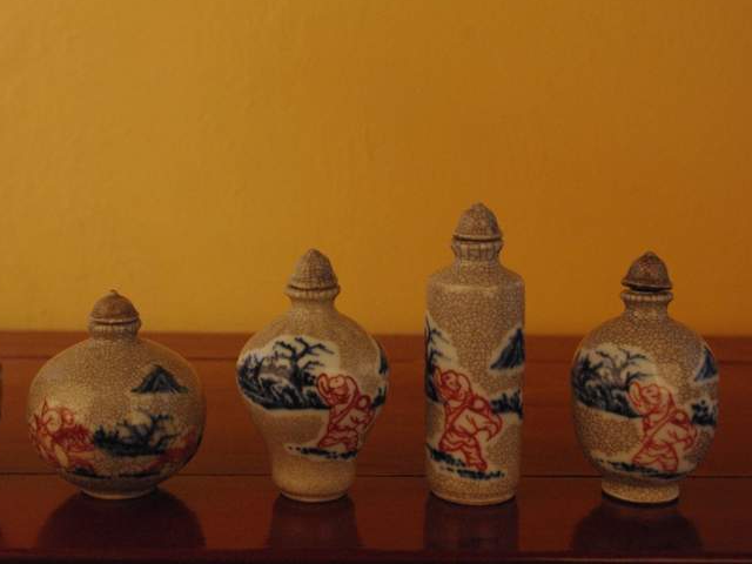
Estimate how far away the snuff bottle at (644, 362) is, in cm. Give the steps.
Edges: (644, 252), (644, 504)
Physical span ~ 7.8 cm
Apparent span = 504 - 252 = 252 px
Focal length ~ 1280 px
Distance = focal length * physical span / apparent span = 1280 * 7.8 / 252 = 39.6 cm
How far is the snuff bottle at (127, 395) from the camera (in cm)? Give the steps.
Edges: (59, 352), (174, 475)
Physical span ~ 5.3 cm
Apparent span = sqrt((174 - 59)**2 + (475 - 352)**2) = 168 px
Distance = focal length * physical span / apparent span = 1280 * 5.3 / 168 = 40.4 cm
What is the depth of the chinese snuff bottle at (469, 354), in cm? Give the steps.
Edges: (476, 202), (474, 504)
Physical span ~ 9.5 cm
Apparent span = sqrt((476 - 474)**2 + (504 - 202)**2) = 302 px
Distance = focal length * physical span / apparent span = 1280 * 9.5 / 302 = 40.3 cm
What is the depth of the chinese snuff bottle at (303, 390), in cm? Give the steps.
Edges: (311, 249), (323, 501)
Physical span ~ 7.9 cm
Apparent span = sqrt((323 - 311)**2 + (501 - 249)**2) = 252 px
Distance = focal length * physical span / apparent span = 1280 * 7.9 / 252 = 40.1 cm
